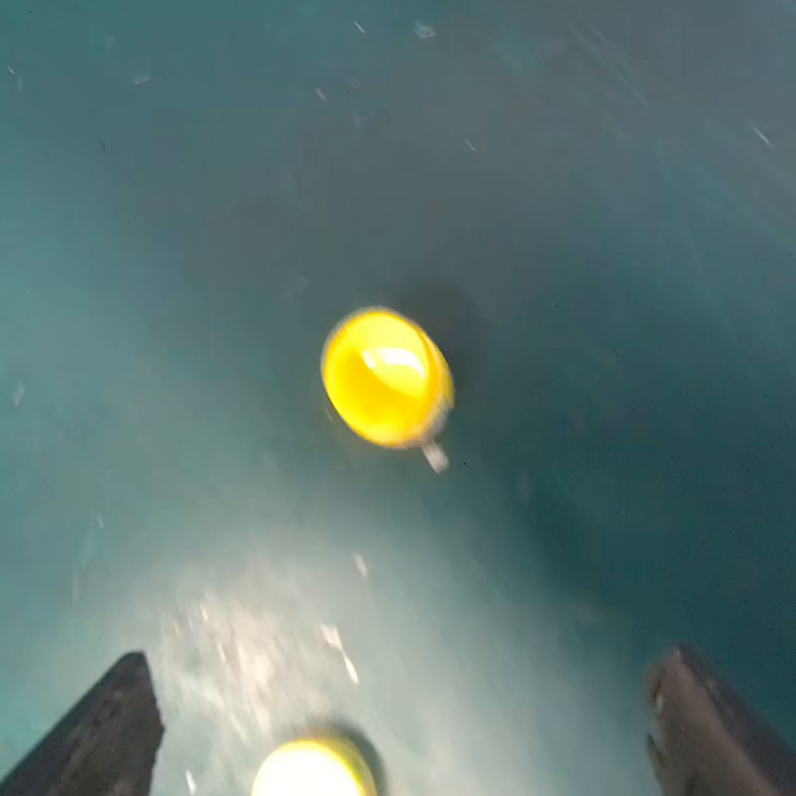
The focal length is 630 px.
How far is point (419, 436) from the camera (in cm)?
20.0
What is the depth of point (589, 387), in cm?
19.3
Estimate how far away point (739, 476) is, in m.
0.177
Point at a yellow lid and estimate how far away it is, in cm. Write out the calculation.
Location: (387, 380)
Endpoints: (335, 410), (437, 349)
Size in pixels = sqrt((437 - 335)^2 + (410 - 349)^2) = 119 px
Physical size: about 3.2 cm
Depth = focal length * physical size / size in pixels = 630 * 3.2 / 119 = 16.9 cm
